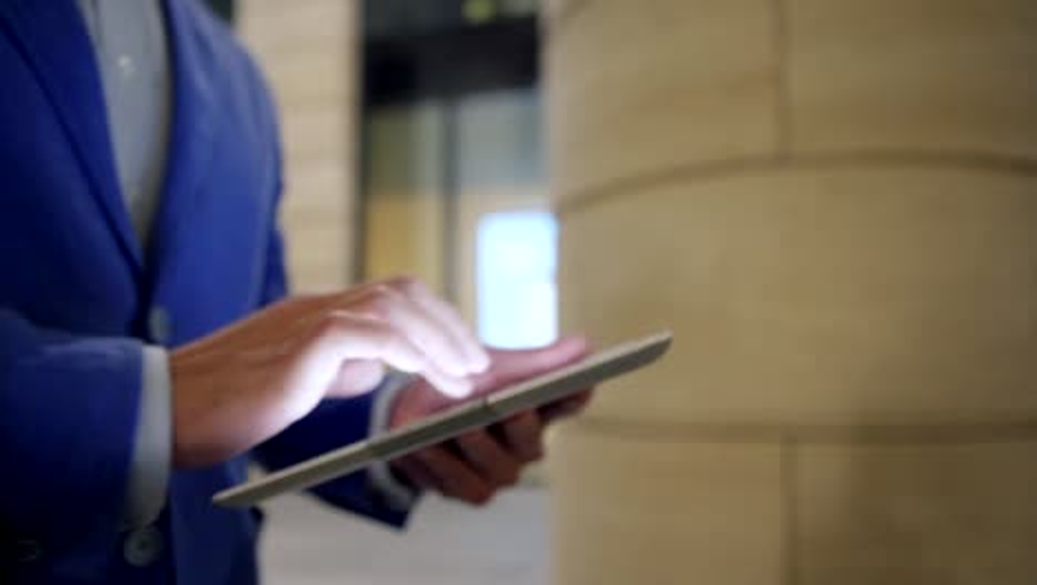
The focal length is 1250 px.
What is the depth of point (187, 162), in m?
0.81
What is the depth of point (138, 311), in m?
0.78
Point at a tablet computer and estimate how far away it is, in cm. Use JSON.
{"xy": [453, 422], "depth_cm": 61.2}
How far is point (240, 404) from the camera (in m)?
0.60
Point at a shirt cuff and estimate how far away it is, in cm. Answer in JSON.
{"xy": [151, 444], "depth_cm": 60.8}
